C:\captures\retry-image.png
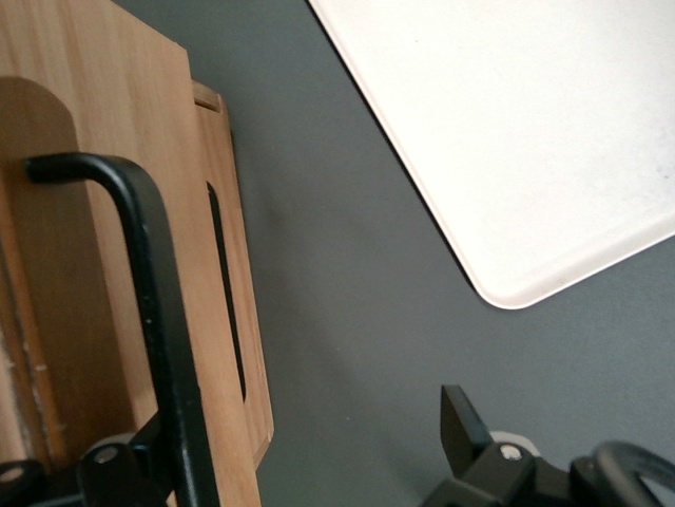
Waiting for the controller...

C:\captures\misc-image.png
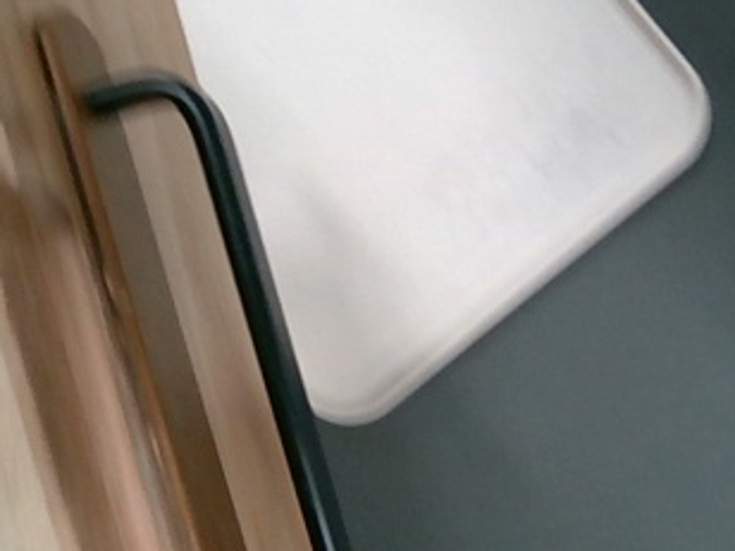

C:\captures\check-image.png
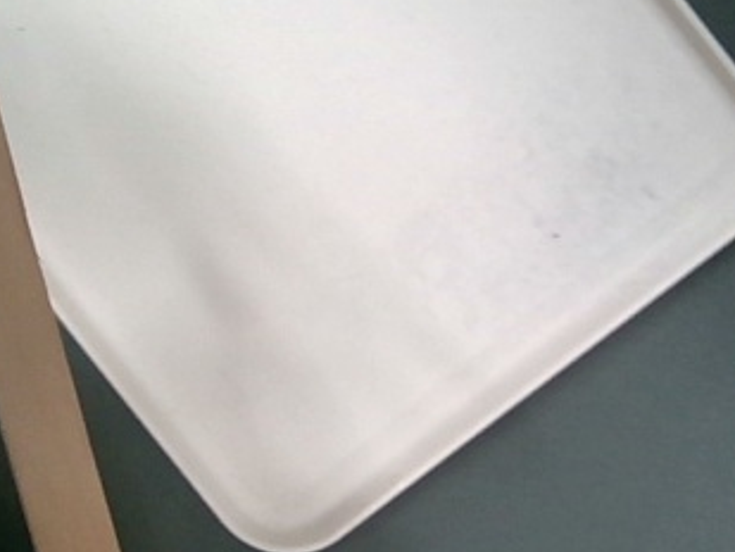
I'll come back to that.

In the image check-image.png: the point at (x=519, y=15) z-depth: 36.5 centimetres.
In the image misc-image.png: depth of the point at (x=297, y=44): 50.1 centimetres.
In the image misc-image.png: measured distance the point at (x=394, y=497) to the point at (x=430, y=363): 7.9 centimetres.
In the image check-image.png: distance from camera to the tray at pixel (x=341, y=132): 37.5 centimetres.
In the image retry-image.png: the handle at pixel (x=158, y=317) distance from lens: 10.7 centimetres.
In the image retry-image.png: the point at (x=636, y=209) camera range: 34.3 centimetres.
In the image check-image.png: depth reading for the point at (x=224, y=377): 38.5 centimetres.
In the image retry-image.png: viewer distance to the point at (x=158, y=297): 10.7 centimetres.
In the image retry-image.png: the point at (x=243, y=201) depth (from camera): 39.4 centimetres.
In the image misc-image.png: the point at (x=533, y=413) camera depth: 49.3 centimetres.
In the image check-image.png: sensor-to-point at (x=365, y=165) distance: 37.5 centimetres.
